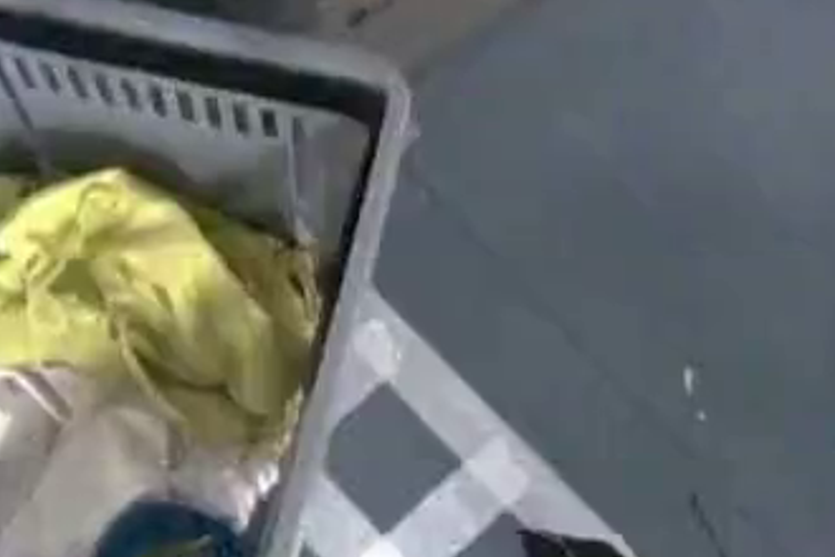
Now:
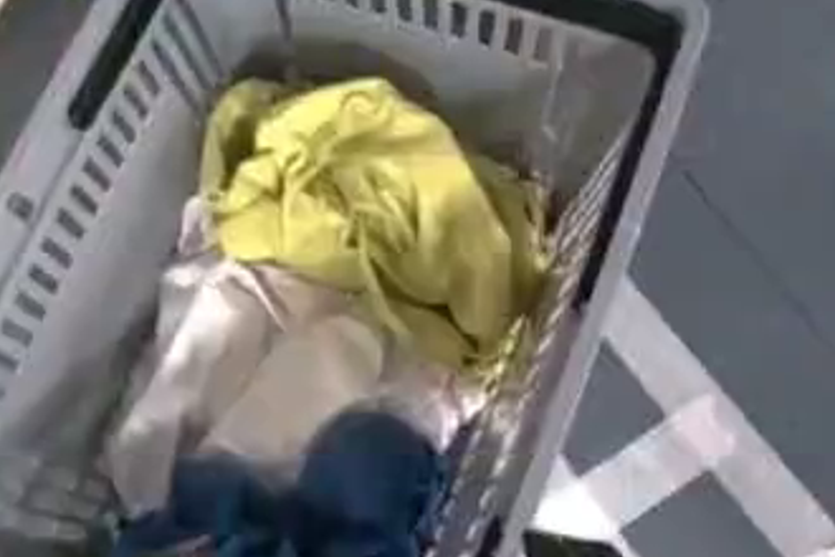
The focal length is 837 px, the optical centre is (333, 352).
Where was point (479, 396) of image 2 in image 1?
[272, 470]
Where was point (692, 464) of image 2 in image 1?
[490, 507]
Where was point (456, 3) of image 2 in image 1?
[180, 92]
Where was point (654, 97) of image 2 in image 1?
[364, 175]
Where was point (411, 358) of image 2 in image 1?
[196, 441]
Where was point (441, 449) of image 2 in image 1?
[240, 529]
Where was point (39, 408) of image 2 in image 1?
out of view
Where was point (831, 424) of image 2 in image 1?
[614, 449]
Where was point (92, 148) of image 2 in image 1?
out of view
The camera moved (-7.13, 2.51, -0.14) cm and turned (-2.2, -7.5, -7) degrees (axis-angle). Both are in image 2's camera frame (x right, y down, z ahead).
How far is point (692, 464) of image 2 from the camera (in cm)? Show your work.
Same point in image 1: (490, 507)
Lens distortion: small
Corrected for the turn = (490, 507) rotated by (2.2, 7.5, 7) degrees = (586, 504)
Shift in x = 586 - 692 = -106 px
Pixels from centre = 586 - 333 = 253 px
Depth = (focal length * move right - pixels from centre * move ahead) / shift = (837 * (-7.13) - 253 * (-0.14)) / (-106) = (-5967.81 - (-35.42)) / (-106) = -5932.39 / (-106) = 56.0 cm
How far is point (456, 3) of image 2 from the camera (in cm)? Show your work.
Same point in image 1: (180, 92)
Lens distortion: small
Corrected for the turn = (180, 92) rotated by (2.2, 7.5, 7) degrees = (324, 50)
Shift in x = 324 - 456 = -132 px
Pixels from centre = 324 - 333 = -9 px
Depth = (focal length * move right - pixels from centre * move ahead) / shift = (837 * (-7.13) - (-9) * (-0.14)) / (-132) = (-5967.81 - 1.26) / (-132) = -5969.07 / (-132) = 45.2 cm
